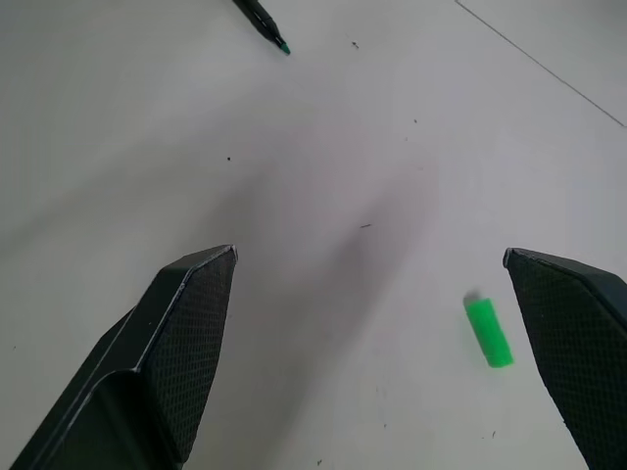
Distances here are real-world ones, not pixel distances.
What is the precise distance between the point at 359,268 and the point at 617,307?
13.6cm

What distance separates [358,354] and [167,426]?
0.126 meters

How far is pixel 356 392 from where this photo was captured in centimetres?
16.8

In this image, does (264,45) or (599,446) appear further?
(264,45)

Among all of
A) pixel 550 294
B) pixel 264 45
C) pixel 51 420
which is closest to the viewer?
pixel 51 420

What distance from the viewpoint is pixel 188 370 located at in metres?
0.070

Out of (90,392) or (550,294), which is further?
(550,294)

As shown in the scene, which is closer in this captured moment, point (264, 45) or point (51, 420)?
point (51, 420)

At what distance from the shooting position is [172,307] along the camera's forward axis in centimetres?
6.6

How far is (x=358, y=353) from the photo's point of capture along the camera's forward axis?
0.177 meters

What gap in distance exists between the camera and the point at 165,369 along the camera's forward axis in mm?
62

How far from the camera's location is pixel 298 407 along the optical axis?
15.3 cm

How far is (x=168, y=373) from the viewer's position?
0.205ft

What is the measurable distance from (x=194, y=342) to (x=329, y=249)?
12.9 cm

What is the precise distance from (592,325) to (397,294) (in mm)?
130

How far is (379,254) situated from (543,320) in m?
0.121

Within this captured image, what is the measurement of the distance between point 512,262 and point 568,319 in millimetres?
27

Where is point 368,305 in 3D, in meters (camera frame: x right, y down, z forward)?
(0.030, 0.035, 0.190)

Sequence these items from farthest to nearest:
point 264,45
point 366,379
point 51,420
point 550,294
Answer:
1. point 264,45
2. point 366,379
3. point 550,294
4. point 51,420

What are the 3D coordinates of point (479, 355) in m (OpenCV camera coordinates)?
(0.082, 0.058, 0.185)

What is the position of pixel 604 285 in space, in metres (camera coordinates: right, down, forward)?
(0.054, 0.009, 0.069)

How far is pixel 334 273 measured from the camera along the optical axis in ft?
0.629

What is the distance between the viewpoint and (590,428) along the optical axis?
0.225ft
